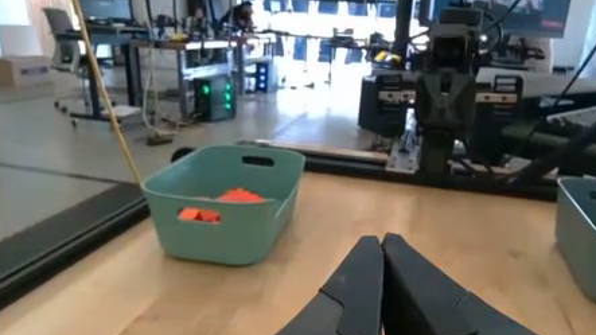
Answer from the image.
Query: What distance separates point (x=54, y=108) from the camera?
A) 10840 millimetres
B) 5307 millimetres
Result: B)
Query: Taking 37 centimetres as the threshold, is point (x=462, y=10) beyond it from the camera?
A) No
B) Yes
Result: B)
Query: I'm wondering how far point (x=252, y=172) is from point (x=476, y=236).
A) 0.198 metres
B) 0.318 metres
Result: B)
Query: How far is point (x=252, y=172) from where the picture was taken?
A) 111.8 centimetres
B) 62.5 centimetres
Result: B)
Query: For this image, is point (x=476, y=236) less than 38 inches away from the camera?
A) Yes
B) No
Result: A)
